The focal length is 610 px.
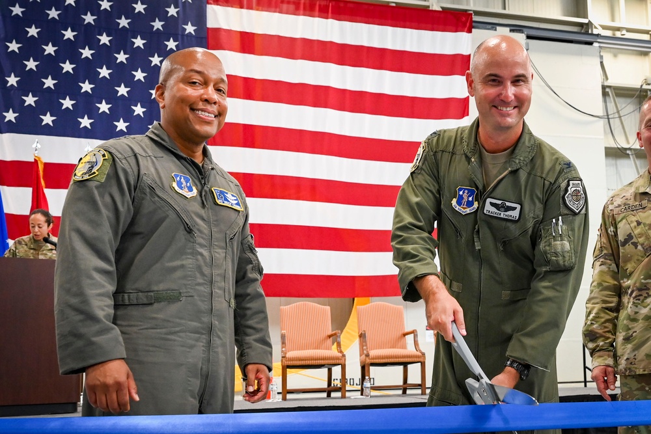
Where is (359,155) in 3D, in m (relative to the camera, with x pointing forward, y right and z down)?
(7.82, 0.43, -0.79)

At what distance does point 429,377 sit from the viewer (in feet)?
27.8

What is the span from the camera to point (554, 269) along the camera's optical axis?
5.80 feet

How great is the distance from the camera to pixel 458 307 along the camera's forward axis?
1530 millimetres

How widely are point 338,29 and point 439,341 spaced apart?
6.61 meters

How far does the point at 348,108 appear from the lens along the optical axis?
25.8 feet

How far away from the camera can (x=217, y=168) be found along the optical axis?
2.24 m

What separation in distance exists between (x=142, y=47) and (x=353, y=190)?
3087mm

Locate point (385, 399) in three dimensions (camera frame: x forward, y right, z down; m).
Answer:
(6.23, 0.61, 1.87)

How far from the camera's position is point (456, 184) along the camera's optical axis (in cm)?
198

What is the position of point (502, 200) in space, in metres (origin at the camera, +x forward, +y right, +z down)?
(1.91, 0.55, -0.05)

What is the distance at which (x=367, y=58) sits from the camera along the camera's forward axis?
802cm

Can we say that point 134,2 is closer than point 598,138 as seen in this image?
Yes

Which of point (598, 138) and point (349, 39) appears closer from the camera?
point (349, 39)

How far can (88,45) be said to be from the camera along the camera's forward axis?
23.4 feet

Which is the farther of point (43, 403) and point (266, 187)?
point (266, 187)

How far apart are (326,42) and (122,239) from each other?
6.51 meters

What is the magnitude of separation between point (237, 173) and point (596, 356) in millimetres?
5411

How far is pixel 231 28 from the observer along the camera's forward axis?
7.51 meters

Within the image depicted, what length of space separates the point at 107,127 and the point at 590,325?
5.96 meters

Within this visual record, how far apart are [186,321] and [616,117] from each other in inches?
397

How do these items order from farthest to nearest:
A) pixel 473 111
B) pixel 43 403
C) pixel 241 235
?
pixel 473 111 → pixel 43 403 → pixel 241 235

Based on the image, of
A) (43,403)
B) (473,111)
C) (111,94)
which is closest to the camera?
(43,403)
